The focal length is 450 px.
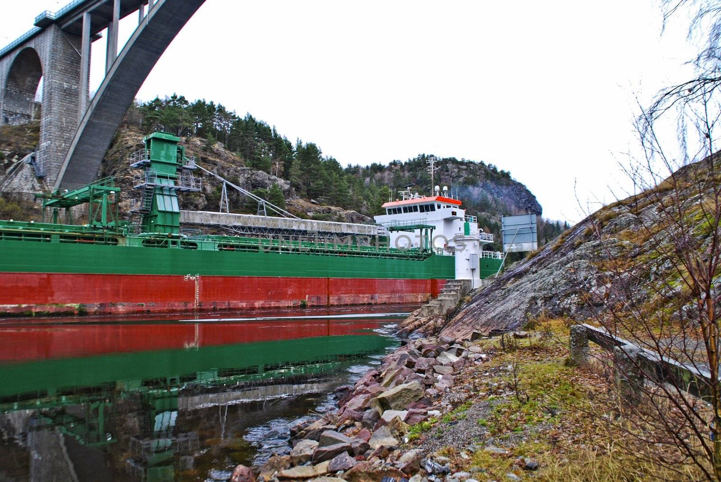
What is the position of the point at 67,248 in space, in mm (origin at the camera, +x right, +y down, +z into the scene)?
(-12904, 337, 19594)

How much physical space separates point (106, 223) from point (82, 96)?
1441 centimetres

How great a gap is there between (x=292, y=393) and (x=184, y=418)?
2.26 metres

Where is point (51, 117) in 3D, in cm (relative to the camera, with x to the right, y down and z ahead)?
(-2216, -886, 3194)

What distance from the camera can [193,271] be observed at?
22.9 metres

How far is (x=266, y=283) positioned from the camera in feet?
83.3

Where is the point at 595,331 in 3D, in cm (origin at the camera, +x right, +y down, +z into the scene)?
(222, 85, 420)

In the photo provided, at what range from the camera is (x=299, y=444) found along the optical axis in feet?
16.6

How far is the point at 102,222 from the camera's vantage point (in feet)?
70.8

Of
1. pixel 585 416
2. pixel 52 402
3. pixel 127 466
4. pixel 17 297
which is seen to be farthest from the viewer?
pixel 17 297

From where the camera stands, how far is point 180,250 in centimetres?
2259

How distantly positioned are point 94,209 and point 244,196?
1586cm

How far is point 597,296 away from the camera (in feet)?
10.5

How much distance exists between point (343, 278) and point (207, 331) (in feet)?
45.1

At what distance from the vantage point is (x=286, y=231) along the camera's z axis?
118 feet

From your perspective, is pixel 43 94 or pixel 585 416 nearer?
pixel 585 416

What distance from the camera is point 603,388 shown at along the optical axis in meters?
4.39

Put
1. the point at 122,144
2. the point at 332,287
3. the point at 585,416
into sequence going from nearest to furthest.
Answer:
the point at 585,416, the point at 332,287, the point at 122,144

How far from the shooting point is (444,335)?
12.2 metres

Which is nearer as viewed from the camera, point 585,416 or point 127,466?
point 585,416

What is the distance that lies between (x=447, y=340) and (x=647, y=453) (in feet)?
24.8

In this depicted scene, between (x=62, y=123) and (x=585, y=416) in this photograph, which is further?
(x=62, y=123)

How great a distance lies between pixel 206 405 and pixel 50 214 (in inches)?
1296
